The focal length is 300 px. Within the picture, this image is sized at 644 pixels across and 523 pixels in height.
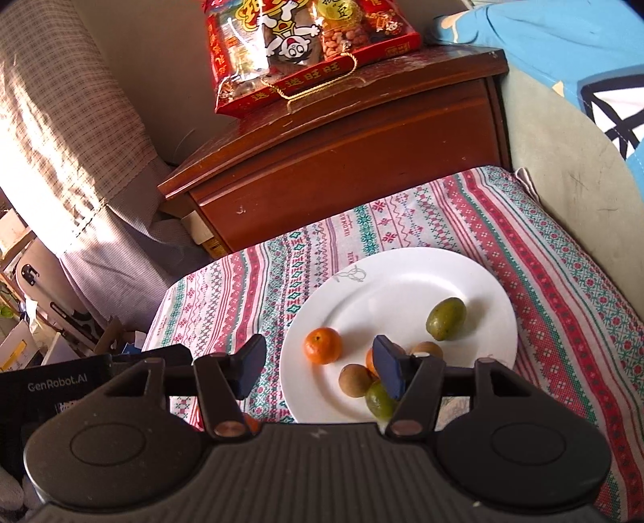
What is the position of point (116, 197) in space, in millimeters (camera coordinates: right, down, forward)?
(-414, -151, 504)

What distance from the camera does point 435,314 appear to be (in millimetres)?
216

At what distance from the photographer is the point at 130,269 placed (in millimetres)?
564

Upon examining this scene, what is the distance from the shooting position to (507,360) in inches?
6.80

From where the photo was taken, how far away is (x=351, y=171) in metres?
0.366

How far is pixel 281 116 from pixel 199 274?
27.3 centimetres

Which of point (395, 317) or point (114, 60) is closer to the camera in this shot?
point (395, 317)

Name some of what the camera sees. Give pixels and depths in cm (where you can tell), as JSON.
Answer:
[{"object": "curtain", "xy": [60, 141]}, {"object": "green fruit", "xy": [446, 319], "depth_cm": 21.0}, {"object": "tangerine", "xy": [323, 345], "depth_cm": 24.3}, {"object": "white plate", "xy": [403, 290], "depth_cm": 27.5}]

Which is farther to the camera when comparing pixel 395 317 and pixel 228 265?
pixel 228 265

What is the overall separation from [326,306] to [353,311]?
0.029 meters

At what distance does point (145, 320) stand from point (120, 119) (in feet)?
1.605

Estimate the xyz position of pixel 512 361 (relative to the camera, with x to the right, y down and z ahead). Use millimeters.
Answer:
(135, 63, 170)

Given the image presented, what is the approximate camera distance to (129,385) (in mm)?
67

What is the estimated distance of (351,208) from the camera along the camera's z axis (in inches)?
15.81

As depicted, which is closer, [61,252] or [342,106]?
[342,106]

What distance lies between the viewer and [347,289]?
0.301 m

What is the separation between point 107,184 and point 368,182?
511mm

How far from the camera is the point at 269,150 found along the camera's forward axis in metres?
0.352
